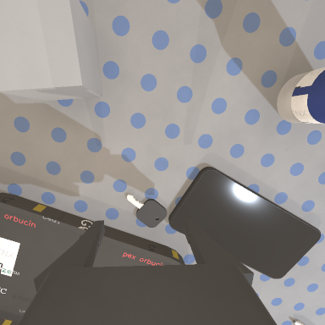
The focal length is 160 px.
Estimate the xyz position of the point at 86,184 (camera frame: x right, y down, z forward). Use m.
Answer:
(-0.078, 0.023, 0.160)

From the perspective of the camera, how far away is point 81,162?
6.06 inches

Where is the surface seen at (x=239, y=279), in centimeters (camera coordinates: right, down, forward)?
(3.1, 4.9, 7.3)

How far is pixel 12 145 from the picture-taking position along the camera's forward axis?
141 mm

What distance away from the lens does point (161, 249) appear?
180 millimetres

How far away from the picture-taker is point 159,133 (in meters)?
0.157

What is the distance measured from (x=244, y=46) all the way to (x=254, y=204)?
0.146 meters

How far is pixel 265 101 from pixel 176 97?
0.270 feet

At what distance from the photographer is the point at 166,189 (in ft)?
0.565

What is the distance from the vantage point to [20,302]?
184 millimetres

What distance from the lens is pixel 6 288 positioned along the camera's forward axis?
6.93 inches

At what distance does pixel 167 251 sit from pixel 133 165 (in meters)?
0.103

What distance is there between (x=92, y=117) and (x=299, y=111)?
0.174 metres

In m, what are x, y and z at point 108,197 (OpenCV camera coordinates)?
(-0.057, 0.037, 0.167)

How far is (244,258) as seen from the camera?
0.647ft

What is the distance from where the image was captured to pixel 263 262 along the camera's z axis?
202mm

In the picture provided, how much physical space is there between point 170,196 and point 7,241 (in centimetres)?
18.3
